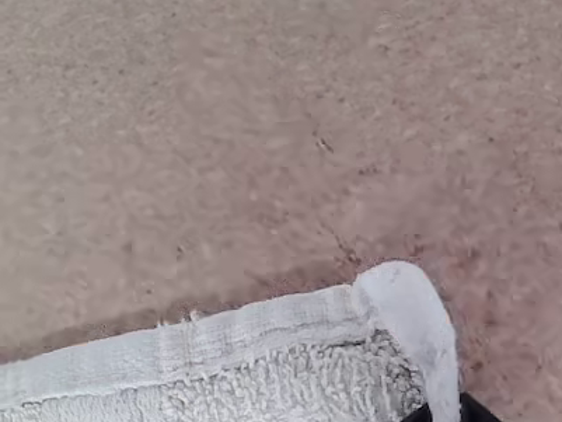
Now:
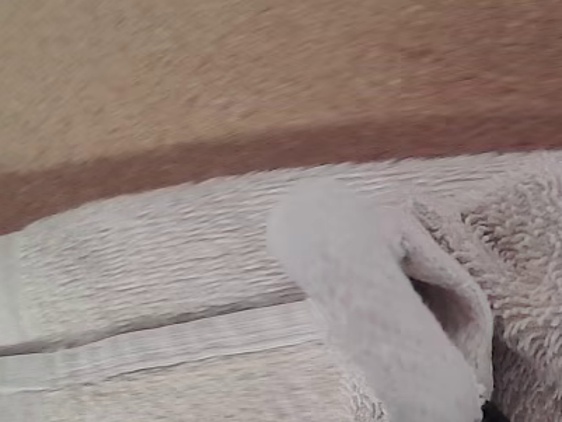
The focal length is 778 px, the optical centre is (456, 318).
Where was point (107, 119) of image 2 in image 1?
out of view
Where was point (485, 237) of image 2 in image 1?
out of view
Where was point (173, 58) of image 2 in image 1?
out of view
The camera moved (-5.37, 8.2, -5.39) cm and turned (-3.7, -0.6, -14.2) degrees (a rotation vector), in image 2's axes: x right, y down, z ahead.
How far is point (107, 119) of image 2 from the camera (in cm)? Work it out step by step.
Match in image 1: out of view, so can't triangulate
Depth: about 19.7 cm
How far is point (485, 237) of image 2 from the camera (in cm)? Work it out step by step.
Match in image 1: out of view, so can't triangulate
Depth: about 17.0 cm
